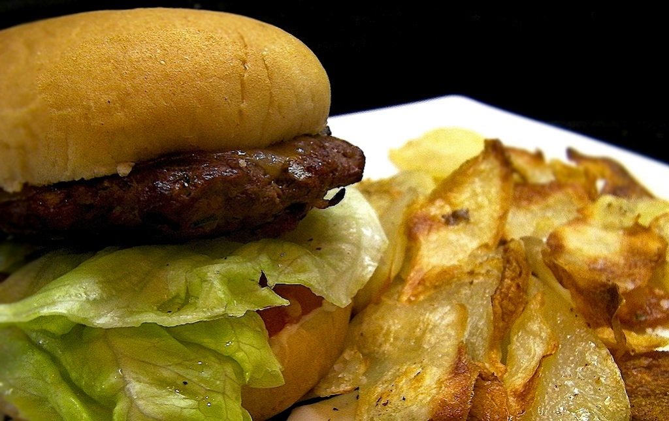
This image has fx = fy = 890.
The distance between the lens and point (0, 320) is 17.5 cm.
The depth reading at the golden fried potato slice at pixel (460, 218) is 24.0 cm.
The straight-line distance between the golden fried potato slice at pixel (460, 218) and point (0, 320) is 12.0 cm.
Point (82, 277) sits 18.6 cm from the camera.
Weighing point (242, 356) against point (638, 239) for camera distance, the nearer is point (242, 356).
